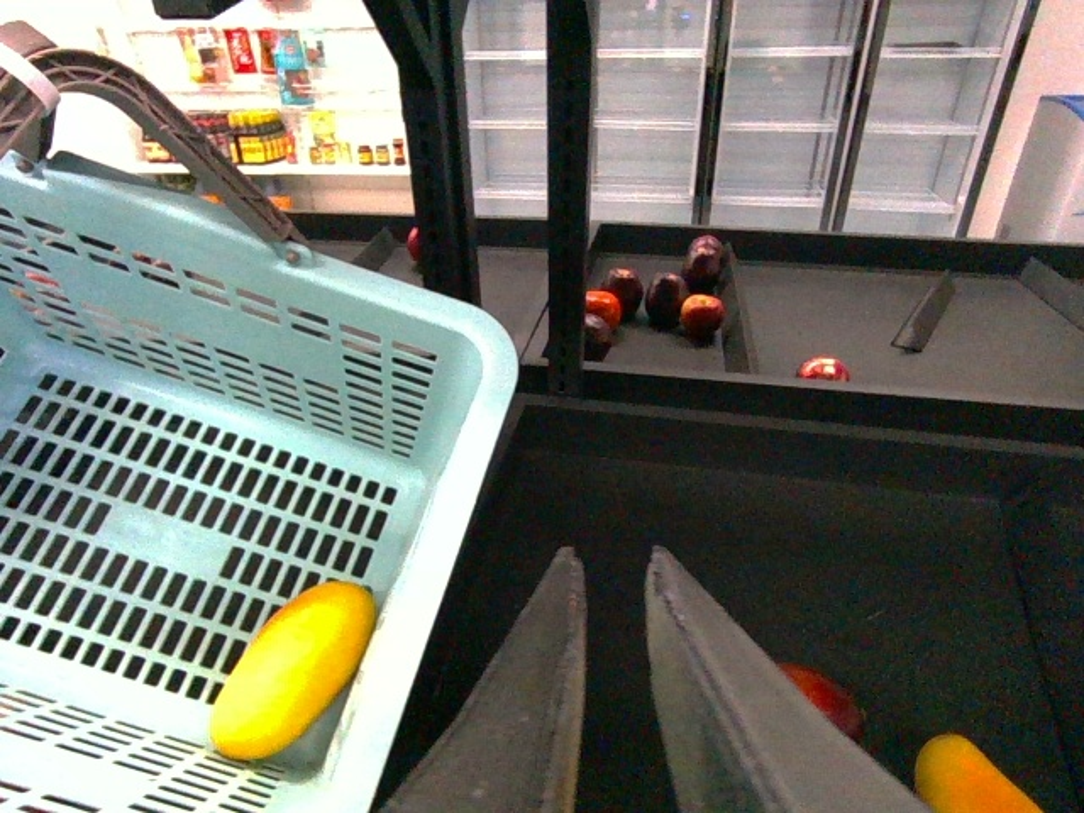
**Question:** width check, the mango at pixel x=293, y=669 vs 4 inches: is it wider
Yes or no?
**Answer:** No.

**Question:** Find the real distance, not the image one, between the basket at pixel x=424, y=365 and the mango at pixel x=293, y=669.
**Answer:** 18.7 centimetres.

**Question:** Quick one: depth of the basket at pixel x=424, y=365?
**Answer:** 37.0 centimetres.

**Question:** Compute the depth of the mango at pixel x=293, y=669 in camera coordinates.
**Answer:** 37.8 centimetres.

